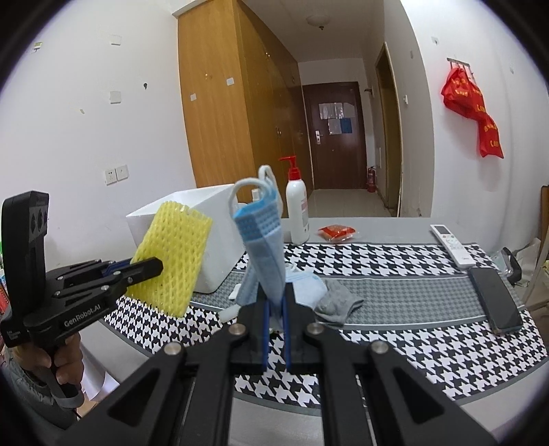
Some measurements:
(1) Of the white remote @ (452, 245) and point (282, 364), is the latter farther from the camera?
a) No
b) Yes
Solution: a
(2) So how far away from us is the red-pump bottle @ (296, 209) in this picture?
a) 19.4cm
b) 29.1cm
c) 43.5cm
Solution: c
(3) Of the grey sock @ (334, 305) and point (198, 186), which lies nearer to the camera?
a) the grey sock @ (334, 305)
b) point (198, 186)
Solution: a
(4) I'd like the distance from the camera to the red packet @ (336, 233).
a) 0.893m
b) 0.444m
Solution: b
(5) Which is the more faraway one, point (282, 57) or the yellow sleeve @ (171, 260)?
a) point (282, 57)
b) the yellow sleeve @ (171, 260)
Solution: a
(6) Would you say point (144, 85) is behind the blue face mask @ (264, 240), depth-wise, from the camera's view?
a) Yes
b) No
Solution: a
